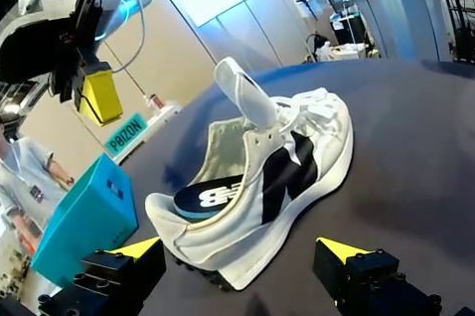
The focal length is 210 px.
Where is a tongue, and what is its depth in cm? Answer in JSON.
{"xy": [242, 94], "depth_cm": 16.0}
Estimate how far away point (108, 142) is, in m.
1.55
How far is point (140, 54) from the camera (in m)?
1.82
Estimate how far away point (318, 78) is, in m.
0.46
